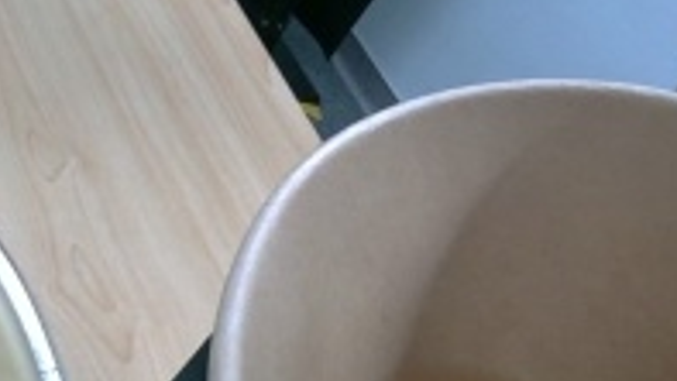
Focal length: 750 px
How far into the scene is the cup at pixel [589, 375], counting from the camera, in metres? Number only. If something is missing from the image, reply "missing". -> 0.12
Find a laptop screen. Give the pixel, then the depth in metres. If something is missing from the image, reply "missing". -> missing
